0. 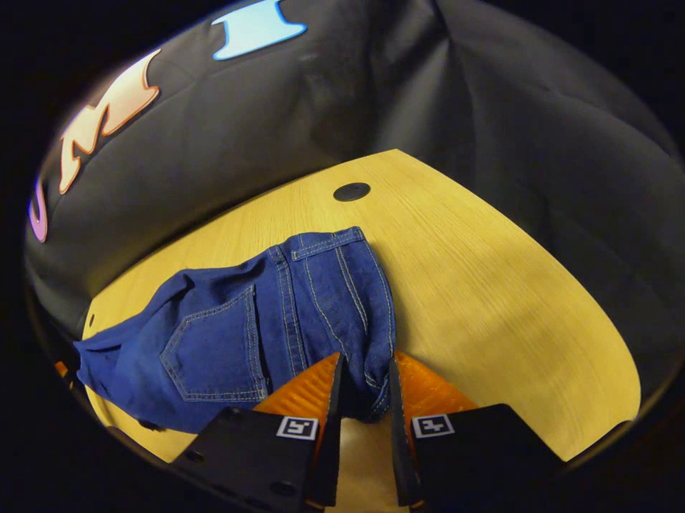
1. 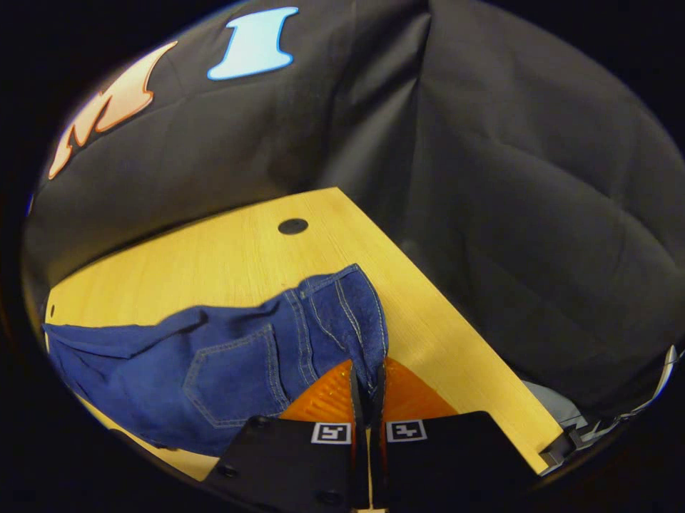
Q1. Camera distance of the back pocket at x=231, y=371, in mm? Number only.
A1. 167

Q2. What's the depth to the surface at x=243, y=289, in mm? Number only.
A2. 267

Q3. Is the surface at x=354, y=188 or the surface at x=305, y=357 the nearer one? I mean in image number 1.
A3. surface at x=305, y=357

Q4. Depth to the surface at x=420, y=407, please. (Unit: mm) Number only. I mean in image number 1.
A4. 75

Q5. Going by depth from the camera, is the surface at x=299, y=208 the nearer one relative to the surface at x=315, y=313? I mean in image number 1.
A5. No.

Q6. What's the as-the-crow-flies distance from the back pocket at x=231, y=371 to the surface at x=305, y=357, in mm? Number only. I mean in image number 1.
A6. 75

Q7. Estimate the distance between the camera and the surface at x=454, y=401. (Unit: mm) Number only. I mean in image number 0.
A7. 68

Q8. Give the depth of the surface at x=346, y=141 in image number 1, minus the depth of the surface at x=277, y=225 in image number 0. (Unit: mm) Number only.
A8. 130

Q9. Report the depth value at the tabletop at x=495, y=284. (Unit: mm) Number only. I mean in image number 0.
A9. 157

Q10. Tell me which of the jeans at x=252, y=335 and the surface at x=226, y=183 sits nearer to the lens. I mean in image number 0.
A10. jeans at x=252, y=335

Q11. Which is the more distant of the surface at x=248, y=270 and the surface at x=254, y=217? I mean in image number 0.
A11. surface at x=254, y=217

